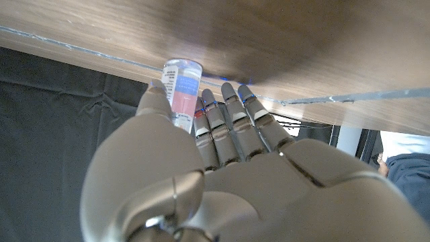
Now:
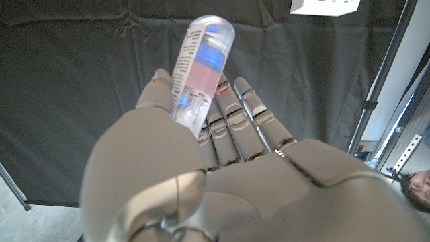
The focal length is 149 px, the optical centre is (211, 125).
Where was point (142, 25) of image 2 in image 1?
[114, 107]
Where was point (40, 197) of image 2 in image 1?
out of view
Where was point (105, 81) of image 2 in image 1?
[54, 150]
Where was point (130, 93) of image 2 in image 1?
[80, 167]
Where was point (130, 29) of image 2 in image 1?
[99, 108]
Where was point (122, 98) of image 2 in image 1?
[68, 171]
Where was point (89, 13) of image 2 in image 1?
[60, 86]
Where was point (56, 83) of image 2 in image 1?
out of view
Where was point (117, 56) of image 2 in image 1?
[77, 129]
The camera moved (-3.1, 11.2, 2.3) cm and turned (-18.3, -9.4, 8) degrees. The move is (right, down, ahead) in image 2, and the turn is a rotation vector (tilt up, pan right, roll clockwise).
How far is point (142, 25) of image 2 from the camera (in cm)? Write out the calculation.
Same point in image 1: (114, 107)
Lens distortion: small, but non-square pixels can throw off triangulation
Depth: about 44.7 cm
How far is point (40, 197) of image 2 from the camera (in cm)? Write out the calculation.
Same point in image 1: out of view, so can't triangulate
Depth: about 75.7 cm
